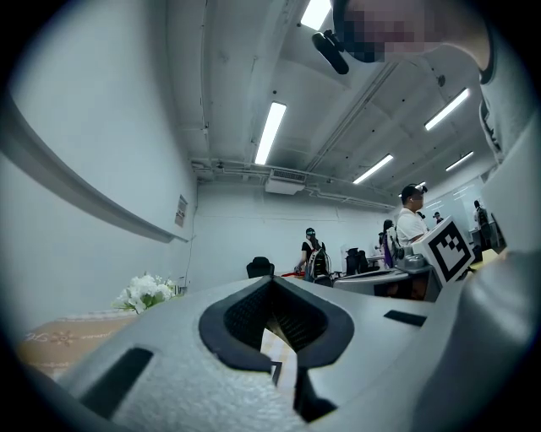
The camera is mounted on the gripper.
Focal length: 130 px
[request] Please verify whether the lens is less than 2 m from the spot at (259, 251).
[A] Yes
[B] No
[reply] [B]
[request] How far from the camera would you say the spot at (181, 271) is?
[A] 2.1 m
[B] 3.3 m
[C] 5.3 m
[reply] [A]
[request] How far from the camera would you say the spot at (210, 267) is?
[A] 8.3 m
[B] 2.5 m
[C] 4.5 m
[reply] [B]
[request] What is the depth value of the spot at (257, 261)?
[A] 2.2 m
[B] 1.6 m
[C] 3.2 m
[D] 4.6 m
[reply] [A]
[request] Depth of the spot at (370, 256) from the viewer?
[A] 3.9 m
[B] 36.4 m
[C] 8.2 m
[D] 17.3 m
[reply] [A]
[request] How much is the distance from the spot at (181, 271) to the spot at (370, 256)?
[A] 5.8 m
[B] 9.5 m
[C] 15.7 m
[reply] [A]
